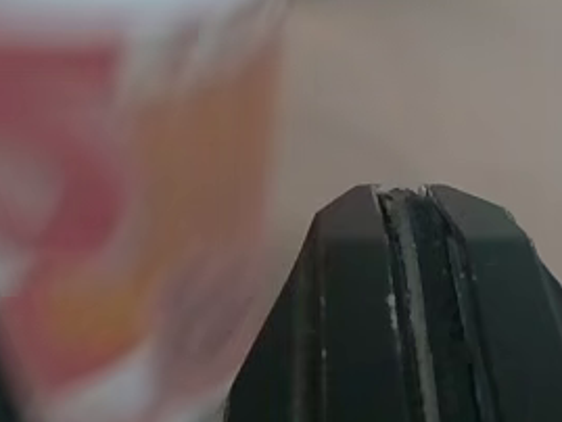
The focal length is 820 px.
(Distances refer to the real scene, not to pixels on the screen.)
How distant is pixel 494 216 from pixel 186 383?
0.11 m

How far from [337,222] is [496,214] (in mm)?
16

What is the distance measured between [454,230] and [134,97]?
6.2cm

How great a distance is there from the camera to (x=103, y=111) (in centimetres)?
12.2

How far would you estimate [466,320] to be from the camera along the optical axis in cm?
6.6

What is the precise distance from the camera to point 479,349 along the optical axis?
0.210 ft

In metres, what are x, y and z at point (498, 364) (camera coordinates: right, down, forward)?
(0.017, 0.012, 0.062)

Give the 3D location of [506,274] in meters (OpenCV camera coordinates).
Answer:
(0.019, 0.005, 0.070)

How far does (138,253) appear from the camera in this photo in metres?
0.14

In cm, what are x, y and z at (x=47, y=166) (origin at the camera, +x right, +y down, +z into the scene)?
(-3.6, -0.7, 12.9)

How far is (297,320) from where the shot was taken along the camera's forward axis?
0.230 feet

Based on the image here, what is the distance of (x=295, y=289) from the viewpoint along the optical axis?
7.4 cm

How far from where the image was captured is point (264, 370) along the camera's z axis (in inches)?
2.67

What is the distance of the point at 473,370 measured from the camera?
6.3cm

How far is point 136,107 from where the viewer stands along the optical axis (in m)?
0.12
